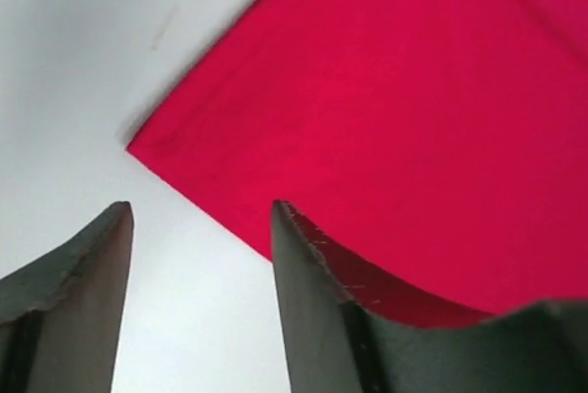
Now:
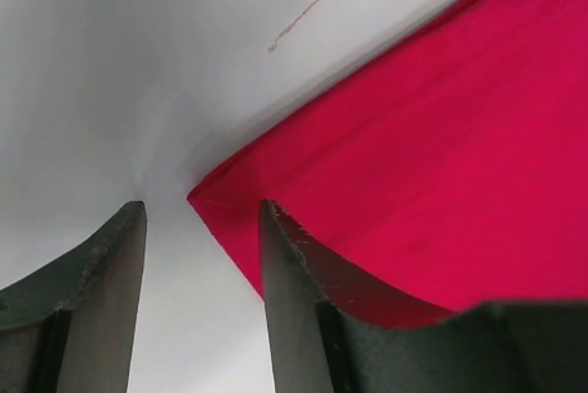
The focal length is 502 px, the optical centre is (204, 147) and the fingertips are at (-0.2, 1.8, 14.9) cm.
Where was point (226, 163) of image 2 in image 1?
[148, 120]
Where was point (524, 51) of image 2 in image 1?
[324, 3]
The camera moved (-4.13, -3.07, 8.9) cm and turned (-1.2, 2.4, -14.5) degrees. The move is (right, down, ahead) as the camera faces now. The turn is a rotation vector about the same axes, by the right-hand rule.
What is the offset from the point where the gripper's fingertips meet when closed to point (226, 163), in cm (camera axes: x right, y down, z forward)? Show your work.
Same point in image 1: (148, 120)
Lens distortion: small
Corrected for the turn = (148, 120) rotated by (1.2, -2.4, 14.5) degrees = (137, 93)
Shift in x = 137 - 226 = -89 px
Pixels from centre = 137 - 204 = -67 px
Depth = (focal length * move right - pixels from centre * move ahead) / shift = (502 * (-4.13) - (-67) * 8.9) / (-89) = (-2073.26 - (-596.3)) / (-89) = -1476.96 / (-89) = 16.6 cm
Right of the camera = (x - centre x) * depth / focal length = (226 - 204) * 16.6 / 502 = 0.7 cm
Down from the camera = (y - centre y) * depth / focal length = (163 - 147) * 16.6 / 502 = 0.5 cm
Offset = (right, down, depth) - fingertips = (0.7, 0.5, 16.6) - (-0.2, 1.8, 14.9) = (0.9, -1.3, 1.7) cm
Between the fingers? no
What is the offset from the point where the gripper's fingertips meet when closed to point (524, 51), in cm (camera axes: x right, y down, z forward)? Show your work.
Same point in image 1: (324, 3)
Lens distortion: small
Corrected for the turn = (324, 3) rotated by (1.2, -2.4, 14.5) degrees = (336, 25)
Shift in x = 336 - 524 = -188 px
Pixels from centre = 336 - 204 = 132 px
Depth = (focal length * move right - pixels from centre * move ahead) / shift = (502 * (-4.13) - 132 * 8.9) / (-188) = (-2073.26 - 1174.8) / (-188) = -3248.06 / (-188) = 17.3 cm
Right of the camera = (x - centre x) * depth / focal length = (524 - 204) * 17.3 / 502 = 11.0 cm
Down from the camera = (y - centre y) * depth / focal length = (51 - 147) * 17.3 / 502 = -3.3 cm
Offset = (right, down, depth) - fingertips = (11.0, -3.3, 17.3) - (-0.2, 1.8, 14.9) = (11.2, -5.1, 2.4) cm
Between the fingers? no
